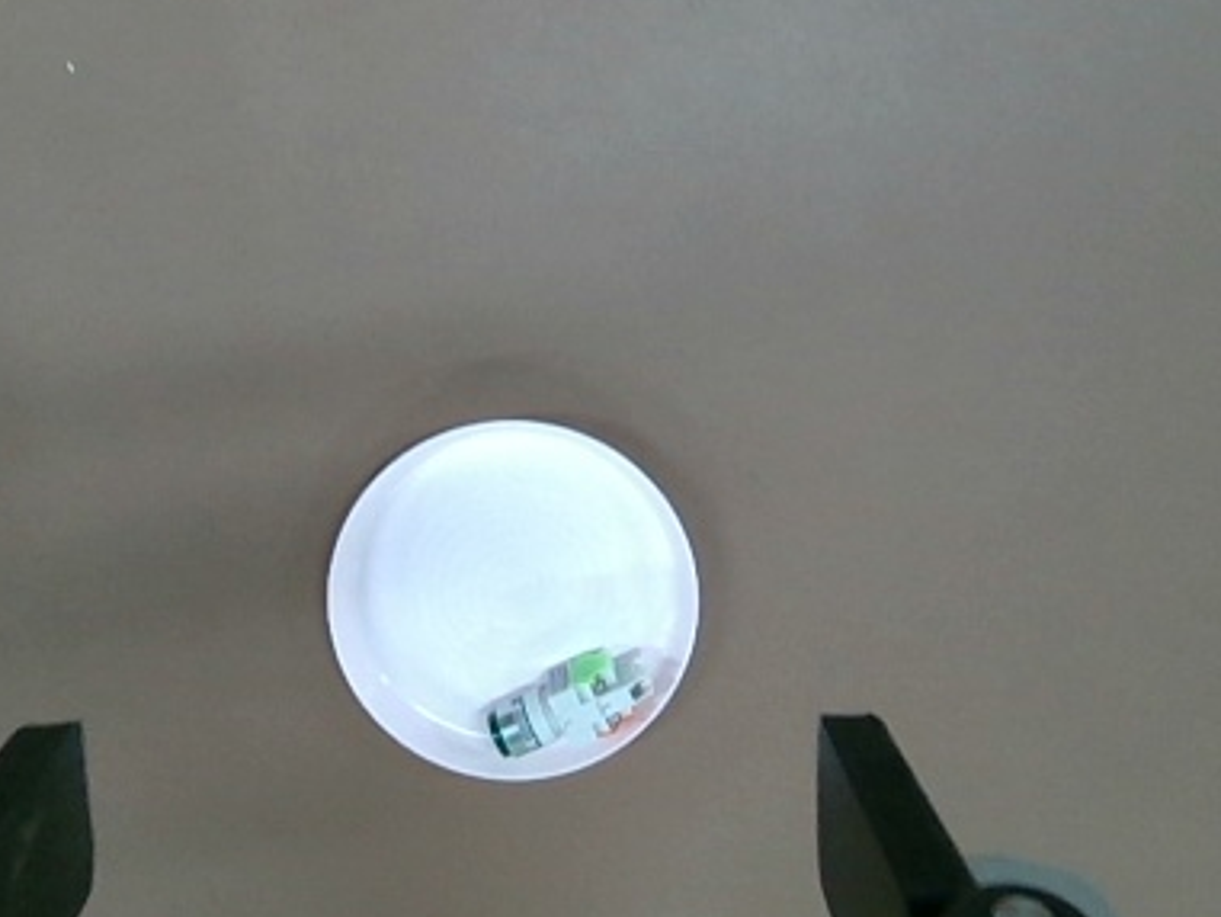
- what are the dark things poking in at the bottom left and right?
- the gripper's fingers
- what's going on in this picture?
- a small component with white, green and silver parts is sitting in a round white dish on a plain brownish-grey surface, with dark gripper fingers at the bottom edges.
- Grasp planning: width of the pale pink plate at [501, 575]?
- 0.185 meters
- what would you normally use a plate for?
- it's normally used for holding or serving food.
